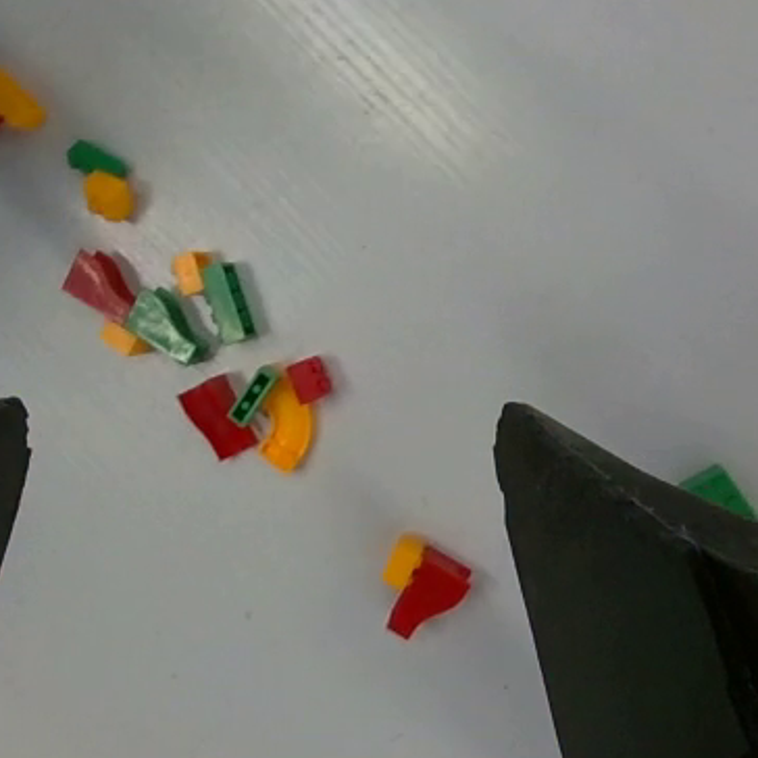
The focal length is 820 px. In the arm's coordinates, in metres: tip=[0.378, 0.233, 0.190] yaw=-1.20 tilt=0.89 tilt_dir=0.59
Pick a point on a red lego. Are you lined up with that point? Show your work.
Red lego: pixel (209, 405)
Going straight down, the gripper lands at: (397, 357)
Error right in the image ≈ -0.073 m
Error up in the image ≈ -0.019 m
Image right, in the arm's axes = (cos(yaw), sin(yaw)) = (cos(-1.20), sin(-1.20)) = (0.362, -0.932)
Image up, in the arm's axes = (-sin(yaw), cos(yaw)) = (0.932, 0.362)
Move = error right × image right + error up × image up = -0.073 × (0.362, -0.932) + (-0.019) × (0.932, 0.362) = (-0.044, 0.061) m
Goal = tip + move = (0.378, 0.233) + (-0.044, 0.061) = (0.334, 0.294) m
Distance to move = √((-0.044)² + 0.061²) = 0.075 m
Lined up (within 0.02 m)? 0.075 ≥ 0.02, so no
